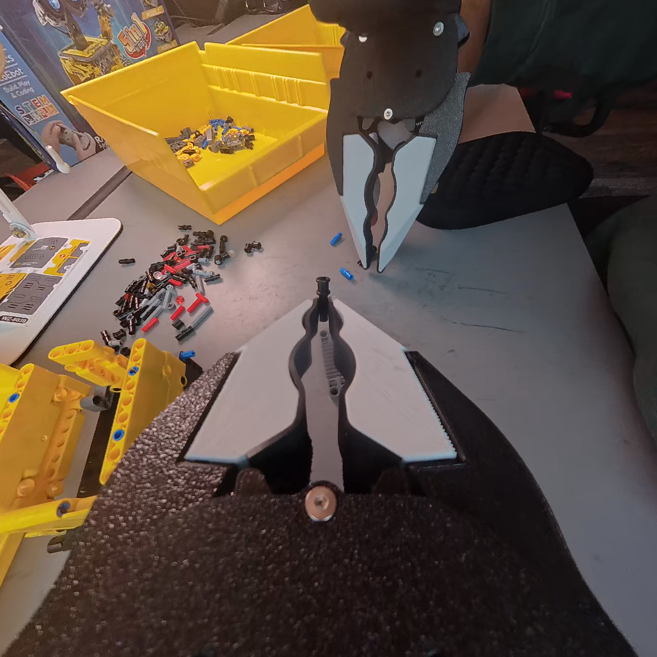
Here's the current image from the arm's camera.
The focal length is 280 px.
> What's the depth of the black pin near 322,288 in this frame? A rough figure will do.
The depth of the black pin near 322,288 is 140mm.
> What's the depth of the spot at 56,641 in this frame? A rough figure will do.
The depth of the spot at 56,641 is 39mm.
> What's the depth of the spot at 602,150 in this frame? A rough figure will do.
The depth of the spot at 602,150 is 1525mm.
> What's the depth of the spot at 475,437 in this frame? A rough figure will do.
The depth of the spot at 475,437 is 68mm.
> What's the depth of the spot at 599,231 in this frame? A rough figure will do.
The depth of the spot at 599,231 is 253mm.
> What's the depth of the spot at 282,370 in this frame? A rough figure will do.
The depth of the spot at 282,370 is 88mm.
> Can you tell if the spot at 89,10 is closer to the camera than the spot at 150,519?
No
